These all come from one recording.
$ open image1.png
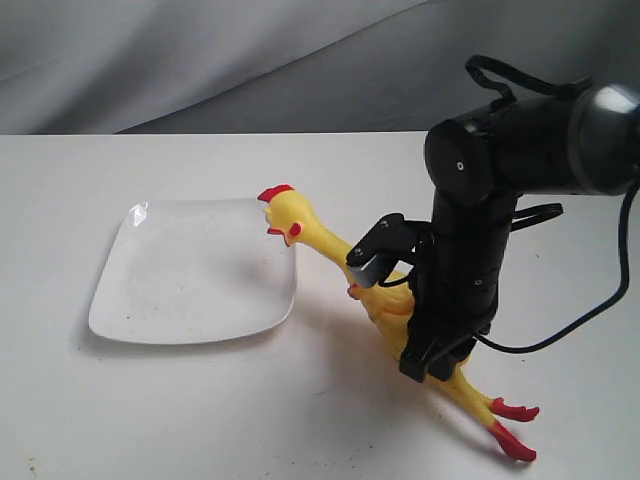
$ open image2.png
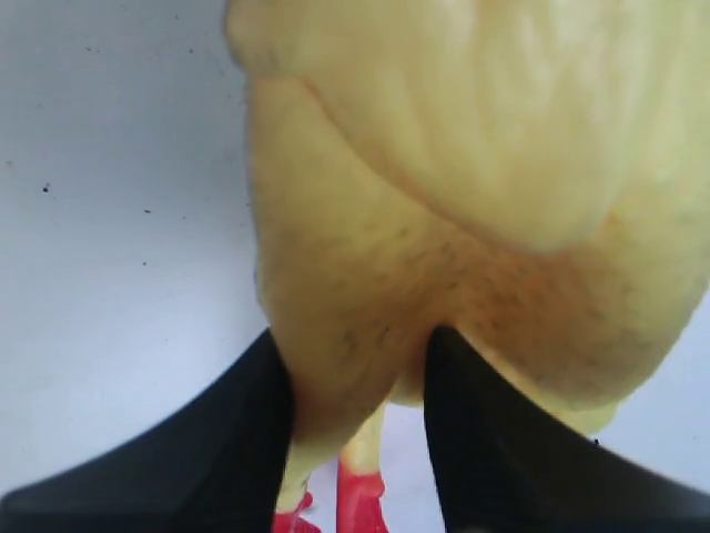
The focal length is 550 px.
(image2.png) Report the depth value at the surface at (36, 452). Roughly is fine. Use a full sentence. The surface at (36, 452) appears at a camera distance of 8 in.
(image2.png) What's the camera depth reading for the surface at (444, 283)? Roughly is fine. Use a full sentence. The distance between the camera and the surface at (444, 283) comes out to 4 in.
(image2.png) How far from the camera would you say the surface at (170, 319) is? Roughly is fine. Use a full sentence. The range from the camera to the surface at (170, 319) is 7 in.
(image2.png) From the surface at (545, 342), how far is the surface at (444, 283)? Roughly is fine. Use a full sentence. Going straight from the surface at (545, 342) to the surface at (444, 283) covers 1 in.
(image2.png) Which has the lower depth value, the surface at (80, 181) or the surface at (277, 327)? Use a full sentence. Of the surface at (277, 327) and the surface at (80, 181), the one nearer the lens is the surface at (277, 327).
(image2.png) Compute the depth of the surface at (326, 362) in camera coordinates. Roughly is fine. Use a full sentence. Seen from the camera, the surface at (326, 362) lies at a depth of 4 in.
